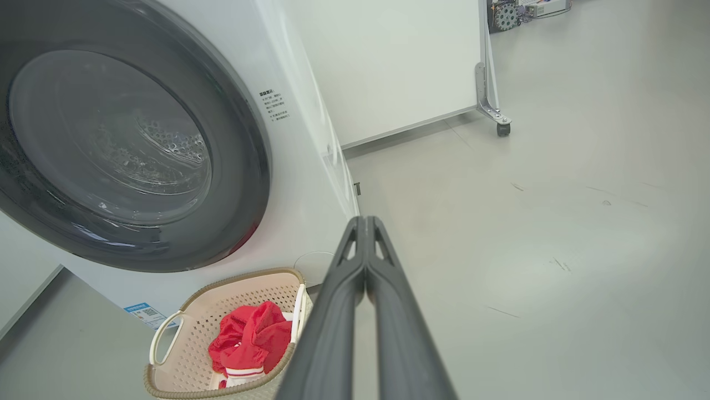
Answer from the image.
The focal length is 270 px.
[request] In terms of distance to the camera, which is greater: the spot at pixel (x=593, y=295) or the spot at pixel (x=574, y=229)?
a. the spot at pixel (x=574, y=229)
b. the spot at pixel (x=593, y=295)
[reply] a.
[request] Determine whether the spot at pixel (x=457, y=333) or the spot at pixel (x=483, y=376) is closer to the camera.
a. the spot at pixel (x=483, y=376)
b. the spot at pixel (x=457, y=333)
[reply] a.
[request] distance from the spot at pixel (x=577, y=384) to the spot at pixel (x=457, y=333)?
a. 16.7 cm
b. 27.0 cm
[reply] a.
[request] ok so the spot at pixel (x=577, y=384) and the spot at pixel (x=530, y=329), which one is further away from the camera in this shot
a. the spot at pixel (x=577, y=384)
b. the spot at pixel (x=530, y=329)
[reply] b.
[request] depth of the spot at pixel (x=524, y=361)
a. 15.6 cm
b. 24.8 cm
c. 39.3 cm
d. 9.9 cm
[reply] c.
